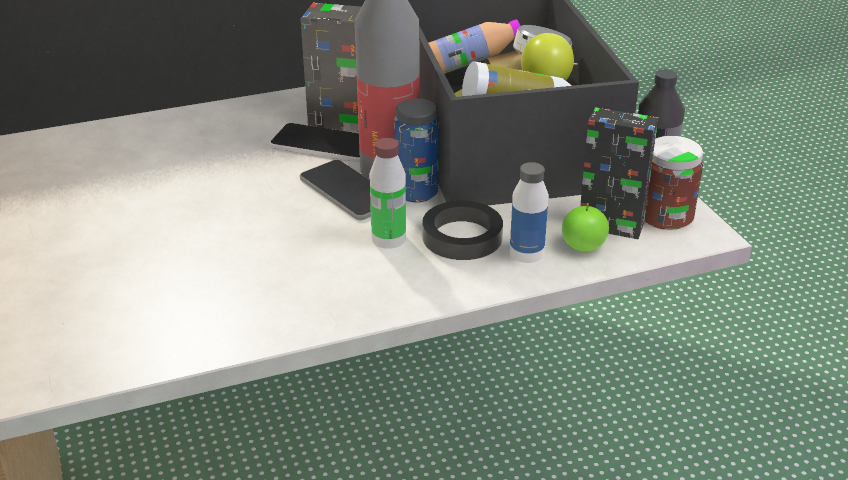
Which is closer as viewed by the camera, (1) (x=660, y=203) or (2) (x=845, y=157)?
(1) (x=660, y=203)

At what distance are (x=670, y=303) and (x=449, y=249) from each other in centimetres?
119.1

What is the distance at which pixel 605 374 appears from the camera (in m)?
2.26

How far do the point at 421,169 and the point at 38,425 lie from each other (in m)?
0.60

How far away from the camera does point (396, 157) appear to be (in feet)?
4.48

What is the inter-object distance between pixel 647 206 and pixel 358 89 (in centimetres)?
42.9

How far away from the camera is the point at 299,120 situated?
1722 mm

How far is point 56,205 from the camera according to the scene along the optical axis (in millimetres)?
1513

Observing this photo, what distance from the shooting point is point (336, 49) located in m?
1.62

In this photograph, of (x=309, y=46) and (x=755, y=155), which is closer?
(x=309, y=46)

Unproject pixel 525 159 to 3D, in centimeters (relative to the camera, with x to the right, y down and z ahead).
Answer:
(14.0, -11.1, 148.2)

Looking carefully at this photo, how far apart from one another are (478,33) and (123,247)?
0.63 m

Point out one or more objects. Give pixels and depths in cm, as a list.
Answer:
- bottle [388,196]: 137.9 cm

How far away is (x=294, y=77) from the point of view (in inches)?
79.41

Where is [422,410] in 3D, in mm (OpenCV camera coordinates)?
(-3, 343, 2166)

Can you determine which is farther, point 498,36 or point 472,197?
point 498,36

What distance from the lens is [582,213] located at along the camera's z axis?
1393 mm

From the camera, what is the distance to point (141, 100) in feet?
6.35
